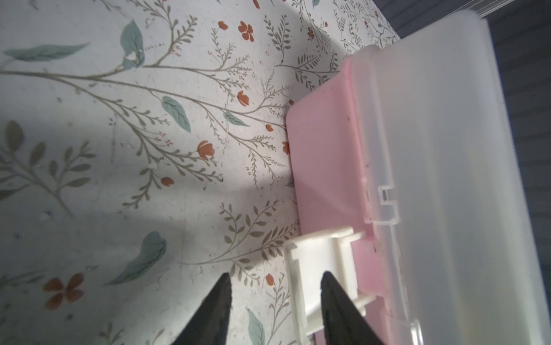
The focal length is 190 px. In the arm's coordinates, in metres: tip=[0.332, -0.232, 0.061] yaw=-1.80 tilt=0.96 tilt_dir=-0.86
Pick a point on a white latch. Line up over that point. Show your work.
White latch: at (319, 262)
Where the gripper would land: (228, 269)
Error right in the picture: about 0.034 m
Error up in the picture: about 0.006 m
Picture right, in the arm's axes = (cos(yaw), sin(yaw)) = (cos(-1.80), sin(-1.80)) = (-0.227, -0.974)
Picture up, in the arm's axes = (-sin(yaw), cos(yaw)) = (0.974, -0.227)
Move = error right * picture right + error up * picture up = 0.034 * (-0.227, -0.974) + 0.006 * (0.974, -0.227) = (-0.002, -0.034) m
New position = tip + move = (0.332, -0.232) + (-0.002, -0.034) = (0.330, -0.266) m
Distance to move = sqrt((-0.002)^2 + (-0.034)^2) = 0.034 m
Lined up to begin with (within 0.02 m)? 0.034 >= 0.02, so no
